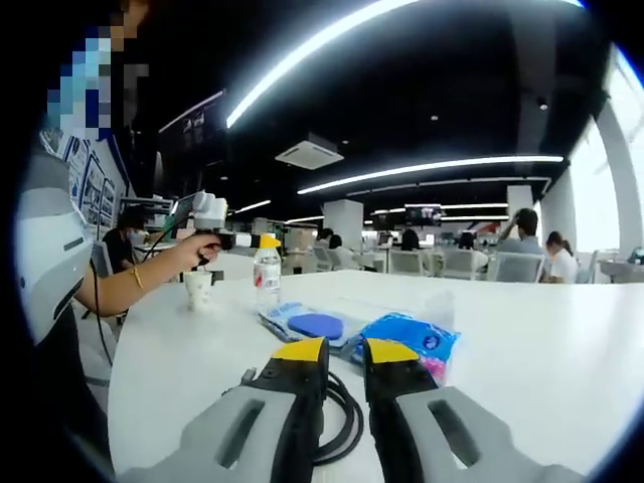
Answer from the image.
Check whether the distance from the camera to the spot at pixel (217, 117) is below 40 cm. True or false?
false
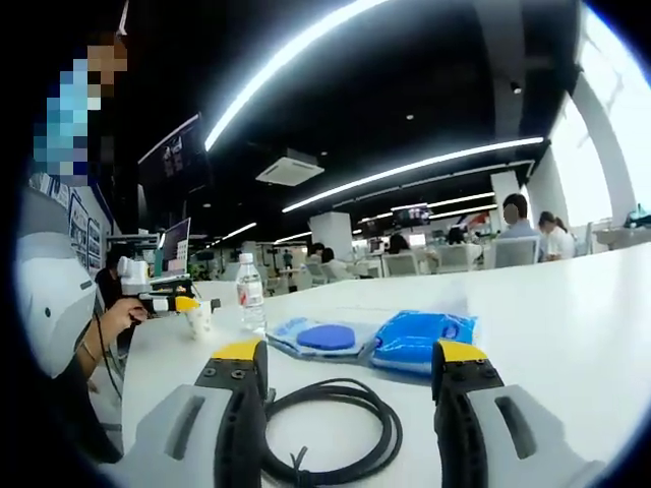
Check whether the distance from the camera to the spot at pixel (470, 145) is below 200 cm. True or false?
false
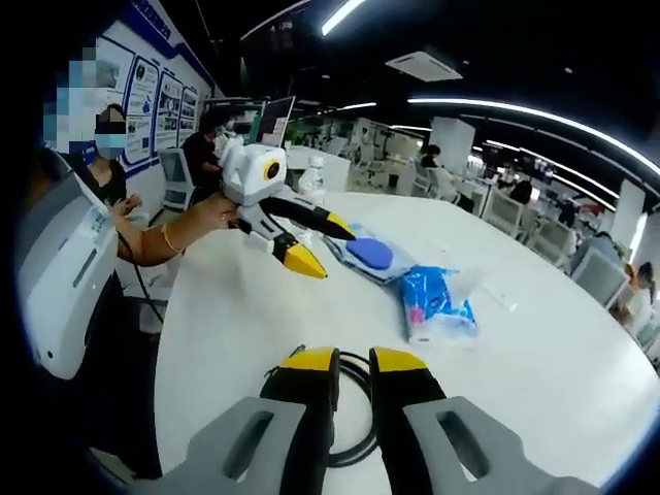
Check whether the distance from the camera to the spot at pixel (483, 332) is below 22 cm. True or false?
false
